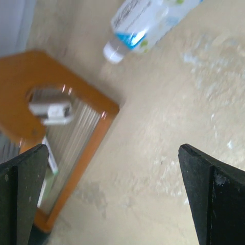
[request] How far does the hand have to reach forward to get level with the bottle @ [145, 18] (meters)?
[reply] About 0.159 meters along the axis.
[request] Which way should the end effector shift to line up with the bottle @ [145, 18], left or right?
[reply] For the bottle @ [145, 18], it's right.
